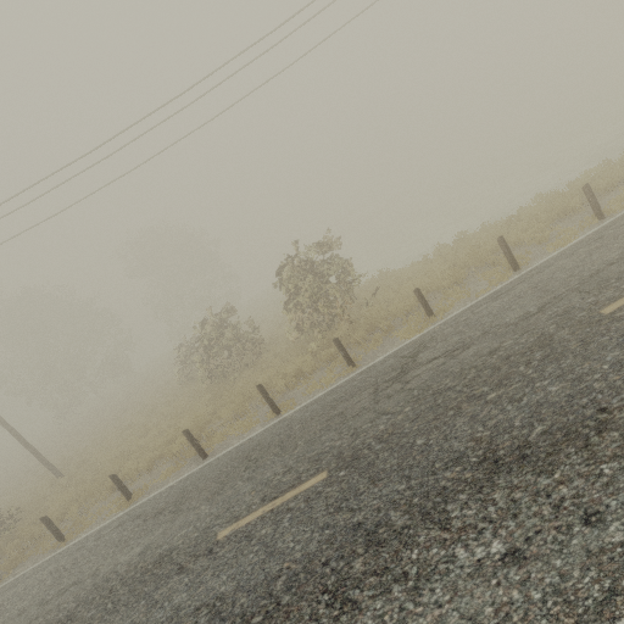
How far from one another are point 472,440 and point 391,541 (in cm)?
170

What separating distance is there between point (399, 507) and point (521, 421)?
1.96 m

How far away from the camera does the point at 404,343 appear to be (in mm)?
10372

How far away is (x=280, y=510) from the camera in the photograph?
658cm

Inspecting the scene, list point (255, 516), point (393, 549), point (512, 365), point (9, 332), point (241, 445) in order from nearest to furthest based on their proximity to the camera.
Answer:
point (393, 549), point (512, 365), point (255, 516), point (241, 445), point (9, 332)

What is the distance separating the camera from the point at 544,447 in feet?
15.1

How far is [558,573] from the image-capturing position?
3460mm

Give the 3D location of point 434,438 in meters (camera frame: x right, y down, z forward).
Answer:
(1.83, 1.88, 5.87)

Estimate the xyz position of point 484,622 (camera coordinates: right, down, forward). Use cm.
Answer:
(151, 271, 349)

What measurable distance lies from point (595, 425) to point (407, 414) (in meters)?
2.90

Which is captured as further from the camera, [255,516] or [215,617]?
[255,516]

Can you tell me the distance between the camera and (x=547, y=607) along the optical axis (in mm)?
3309

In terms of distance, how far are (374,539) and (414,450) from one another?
1.44 meters

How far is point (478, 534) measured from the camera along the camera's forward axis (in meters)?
4.19

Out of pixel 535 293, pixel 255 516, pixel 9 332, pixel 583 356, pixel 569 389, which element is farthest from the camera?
pixel 9 332

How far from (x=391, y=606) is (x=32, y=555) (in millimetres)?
13938

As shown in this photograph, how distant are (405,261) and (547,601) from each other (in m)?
19.1

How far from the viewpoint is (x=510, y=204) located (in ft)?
63.0

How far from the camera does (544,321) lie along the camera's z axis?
6.87 m

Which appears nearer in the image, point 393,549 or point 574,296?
point 393,549

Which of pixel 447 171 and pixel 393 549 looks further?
pixel 447 171

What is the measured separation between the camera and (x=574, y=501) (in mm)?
3881
